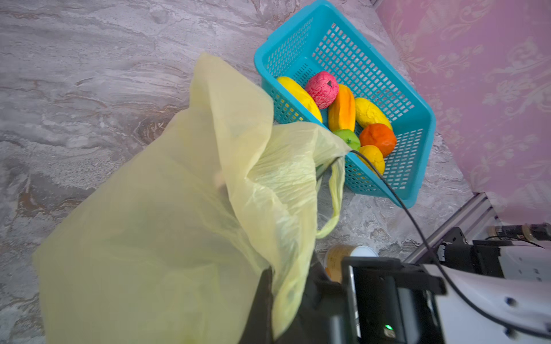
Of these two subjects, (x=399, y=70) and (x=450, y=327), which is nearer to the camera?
(x=450, y=327)

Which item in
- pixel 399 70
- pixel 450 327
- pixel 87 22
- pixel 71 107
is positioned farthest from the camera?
pixel 399 70

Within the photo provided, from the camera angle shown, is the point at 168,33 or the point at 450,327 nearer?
the point at 450,327

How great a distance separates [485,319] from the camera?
13.8 centimetres

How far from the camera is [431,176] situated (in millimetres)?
539

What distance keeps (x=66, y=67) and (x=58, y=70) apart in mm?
10

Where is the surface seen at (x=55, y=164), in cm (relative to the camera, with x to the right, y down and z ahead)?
(-28.9, -0.5, 25.6)

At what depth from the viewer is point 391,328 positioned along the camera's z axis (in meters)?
0.160

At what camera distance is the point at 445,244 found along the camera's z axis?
0.457 meters

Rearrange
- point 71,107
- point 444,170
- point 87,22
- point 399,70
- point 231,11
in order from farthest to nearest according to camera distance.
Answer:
1. point 399,70
2. point 444,170
3. point 231,11
4. point 87,22
5. point 71,107

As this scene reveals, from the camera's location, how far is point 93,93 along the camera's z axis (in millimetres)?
295

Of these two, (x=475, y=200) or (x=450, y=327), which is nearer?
(x=450, y=327)

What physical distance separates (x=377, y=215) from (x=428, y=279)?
29.6 centimetres

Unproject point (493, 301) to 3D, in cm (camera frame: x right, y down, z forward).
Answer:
(15.7, 8.9, 13.8)

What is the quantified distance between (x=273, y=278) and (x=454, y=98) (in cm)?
81.9

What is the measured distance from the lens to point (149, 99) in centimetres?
32.2

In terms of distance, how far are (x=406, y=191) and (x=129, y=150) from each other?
45.7 centimetres

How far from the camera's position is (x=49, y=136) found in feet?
0.859

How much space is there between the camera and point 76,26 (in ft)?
1.023

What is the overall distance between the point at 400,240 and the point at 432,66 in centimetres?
56.2

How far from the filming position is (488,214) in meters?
0.584

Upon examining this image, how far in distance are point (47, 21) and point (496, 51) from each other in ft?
3.189

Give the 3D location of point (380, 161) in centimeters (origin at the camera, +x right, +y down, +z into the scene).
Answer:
(20.8, -1.4, 37.5)
